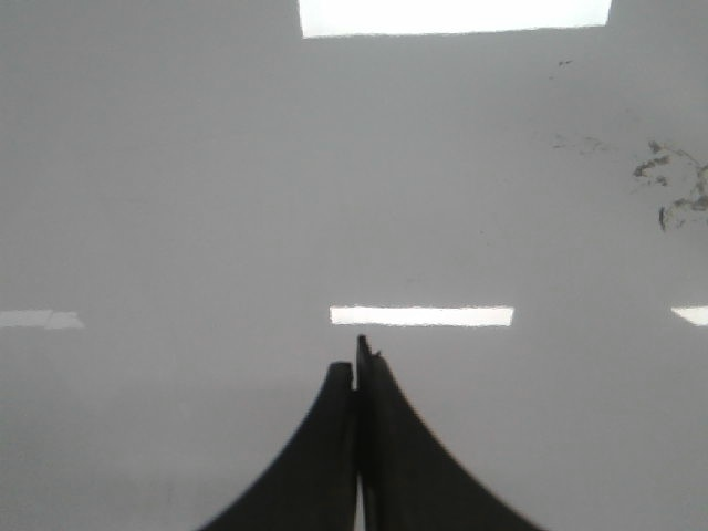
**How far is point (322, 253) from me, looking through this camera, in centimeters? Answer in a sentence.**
The camera sees point (322, 253) at a depth of 34.5 cm.

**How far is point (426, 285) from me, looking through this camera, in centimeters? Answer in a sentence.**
The camera sees point (426, 285) at a depth of 34.0 cm.

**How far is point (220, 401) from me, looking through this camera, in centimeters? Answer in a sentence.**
The camera sees point (220, 401) at a depth of 33.2 cm.

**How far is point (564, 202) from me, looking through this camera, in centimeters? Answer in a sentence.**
The camera sees point (564, 202) at a depth of 35.0 cm.

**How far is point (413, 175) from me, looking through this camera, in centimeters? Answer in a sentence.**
The camera sees point (413, 175) at a depth of 35.3 cm.

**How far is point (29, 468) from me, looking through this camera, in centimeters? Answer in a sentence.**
The camera sees point (29, 468) at a depth of 32.9 cm.

